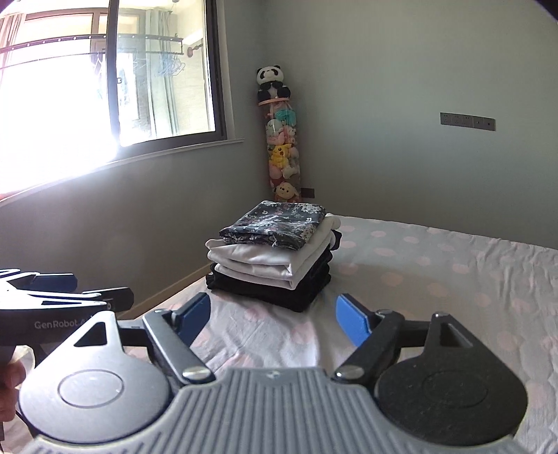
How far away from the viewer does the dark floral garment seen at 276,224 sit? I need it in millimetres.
662

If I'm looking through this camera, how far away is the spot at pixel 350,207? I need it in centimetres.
201.6

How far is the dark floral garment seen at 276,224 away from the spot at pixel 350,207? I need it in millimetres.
1492

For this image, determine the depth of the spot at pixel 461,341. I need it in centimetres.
6.6

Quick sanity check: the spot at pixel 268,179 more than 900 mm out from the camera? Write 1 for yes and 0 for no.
1

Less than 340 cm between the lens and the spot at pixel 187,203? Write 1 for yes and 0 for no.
1

